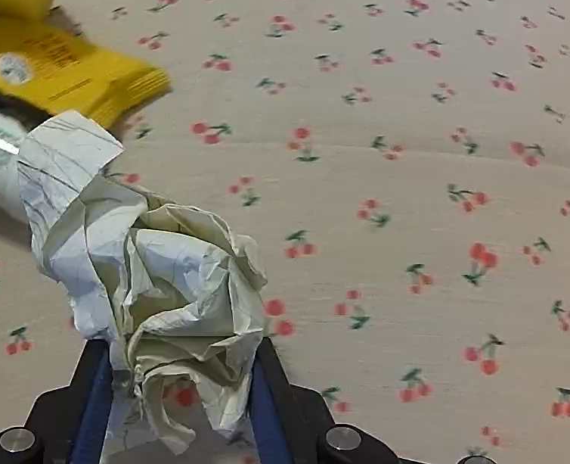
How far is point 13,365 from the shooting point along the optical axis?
154mm

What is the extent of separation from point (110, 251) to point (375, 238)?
108 mm

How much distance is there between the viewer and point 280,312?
16.7cm

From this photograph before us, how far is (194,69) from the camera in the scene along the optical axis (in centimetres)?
22.2

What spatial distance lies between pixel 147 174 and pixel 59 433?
0.453ft

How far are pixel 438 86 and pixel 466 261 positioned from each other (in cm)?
9.1

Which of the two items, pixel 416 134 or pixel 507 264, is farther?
pixel 416 134

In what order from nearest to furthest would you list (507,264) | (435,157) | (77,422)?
(77,422) → (507,264) → (435,157)

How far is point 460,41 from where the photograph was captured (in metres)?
0.23

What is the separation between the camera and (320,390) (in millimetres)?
155

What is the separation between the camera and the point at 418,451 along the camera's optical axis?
0.15 m

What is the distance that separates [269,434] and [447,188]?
0.14 m

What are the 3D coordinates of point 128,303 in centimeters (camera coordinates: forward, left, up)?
(10.4, 3.7, -1.7)

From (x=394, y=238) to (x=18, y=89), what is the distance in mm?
178

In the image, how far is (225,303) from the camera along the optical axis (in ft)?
0.36

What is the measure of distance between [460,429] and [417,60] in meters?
0.17

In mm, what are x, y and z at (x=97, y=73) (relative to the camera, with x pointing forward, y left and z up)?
(204, 88, 78)

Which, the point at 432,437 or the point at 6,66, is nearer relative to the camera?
the point at 432,437

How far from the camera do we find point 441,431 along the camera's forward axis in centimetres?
14.9

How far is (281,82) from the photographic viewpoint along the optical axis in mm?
217

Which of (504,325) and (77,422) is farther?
(504,325)

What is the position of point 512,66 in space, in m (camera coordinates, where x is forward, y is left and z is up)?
(0.226, -0.130, 0.089)

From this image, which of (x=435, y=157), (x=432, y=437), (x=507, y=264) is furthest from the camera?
(x=435, y=157)
